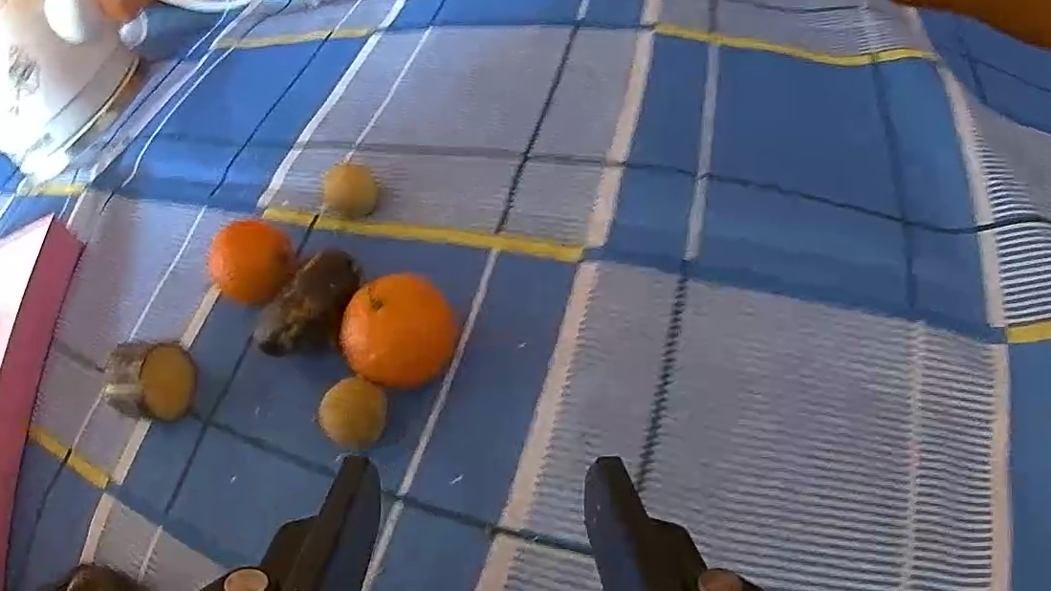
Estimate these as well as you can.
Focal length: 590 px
Is the small round tan-yellow fruit at (352, 412) narrower than 5 cm or not? Yep.
Relative to the smaller orange at (251, 256), where is the small round tan-yellow fruit at (352, 412) along the camera's left/right, up/down and forward/back axes? (in cm) No need to be exact. Right by 5 cm / down by 6 cm / back by 3 cm.
